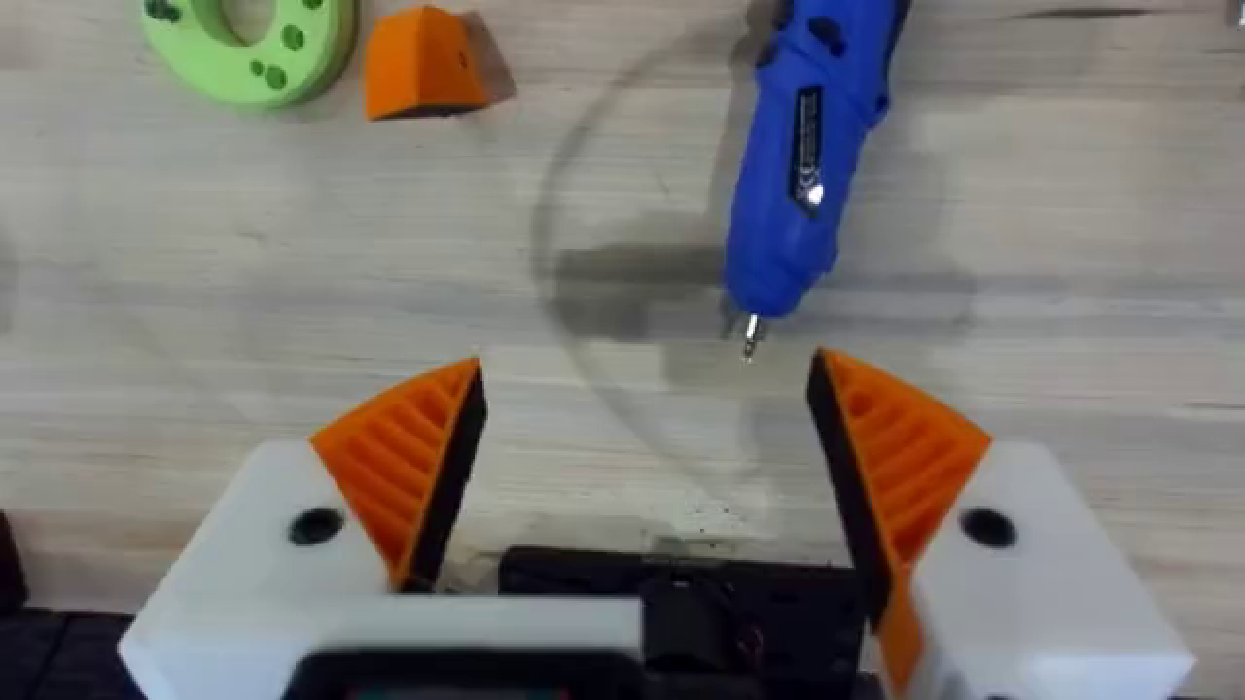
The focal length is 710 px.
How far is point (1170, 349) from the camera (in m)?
0.334
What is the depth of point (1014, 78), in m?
0.303
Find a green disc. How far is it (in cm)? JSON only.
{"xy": [269, 74], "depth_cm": 30.9}
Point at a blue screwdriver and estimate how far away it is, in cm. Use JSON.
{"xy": [823, 65], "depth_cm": 26.9}
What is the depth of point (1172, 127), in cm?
30.4
